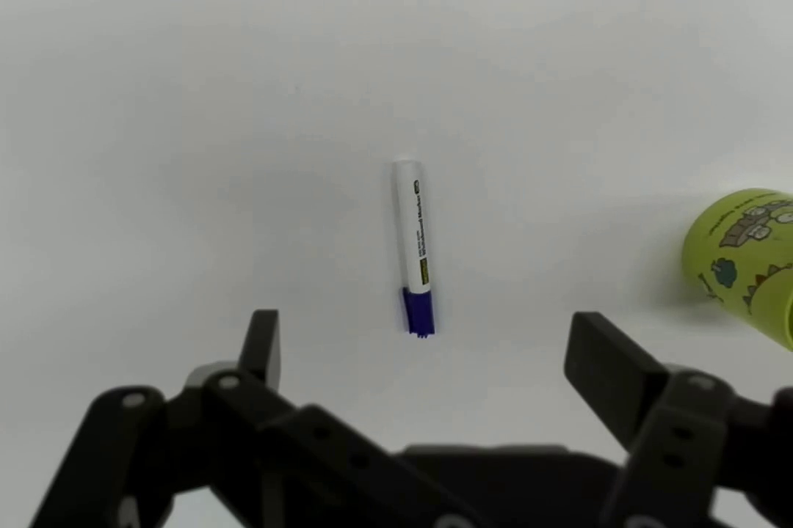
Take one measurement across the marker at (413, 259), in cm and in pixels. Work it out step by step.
Physical span ≈ 13.3 cm
Edges: (407, 161), (419, 336)
Span in the image = sqrt((419 - 407)^2 + (336 - 161)^2) = 175 px
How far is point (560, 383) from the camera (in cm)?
43.5
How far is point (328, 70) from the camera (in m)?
0.35
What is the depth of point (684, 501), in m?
0.07
